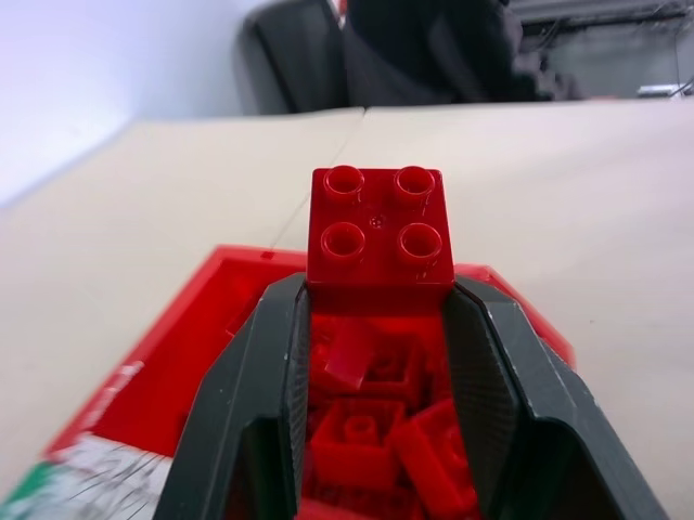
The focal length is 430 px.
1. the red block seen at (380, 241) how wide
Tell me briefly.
1.3 in or so.
